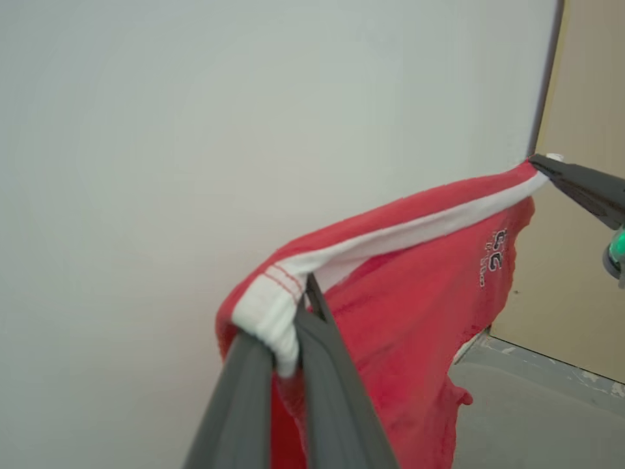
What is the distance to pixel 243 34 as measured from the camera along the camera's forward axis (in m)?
0.267

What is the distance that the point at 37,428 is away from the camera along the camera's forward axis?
20.3 cm

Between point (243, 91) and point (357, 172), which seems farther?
point (357, 172)

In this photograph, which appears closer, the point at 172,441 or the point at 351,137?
the point at 172,441

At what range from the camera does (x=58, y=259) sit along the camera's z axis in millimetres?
201

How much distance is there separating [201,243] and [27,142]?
14.3 cm

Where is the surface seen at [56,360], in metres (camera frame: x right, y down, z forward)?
(-0.186, 0.092, 0.207)

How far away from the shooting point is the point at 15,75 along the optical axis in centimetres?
17.0

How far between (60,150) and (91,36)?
0.078 metres

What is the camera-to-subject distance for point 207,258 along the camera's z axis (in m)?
0.285

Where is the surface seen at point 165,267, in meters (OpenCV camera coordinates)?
(-0.124, 0.028, 0.257)

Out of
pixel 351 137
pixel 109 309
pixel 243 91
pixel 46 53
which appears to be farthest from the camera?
pixel 351 137

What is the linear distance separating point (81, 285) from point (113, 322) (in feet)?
0.131

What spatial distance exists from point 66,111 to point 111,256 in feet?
0.340

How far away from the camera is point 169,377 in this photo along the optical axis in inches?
10.79

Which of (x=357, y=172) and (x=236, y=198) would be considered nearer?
(x=236, y=198)

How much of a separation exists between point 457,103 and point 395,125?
0.152 m

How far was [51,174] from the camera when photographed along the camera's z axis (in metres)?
0.190

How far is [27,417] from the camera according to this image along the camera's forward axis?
0.646 feet

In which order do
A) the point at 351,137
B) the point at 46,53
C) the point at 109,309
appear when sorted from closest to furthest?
the point at 46,53
the point at 109,309
the point at 351,137

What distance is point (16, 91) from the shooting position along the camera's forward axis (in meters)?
0.171

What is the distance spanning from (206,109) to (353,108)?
180 millimetres

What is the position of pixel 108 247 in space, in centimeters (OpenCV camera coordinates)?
(-15.2, 0.9, 22.2)
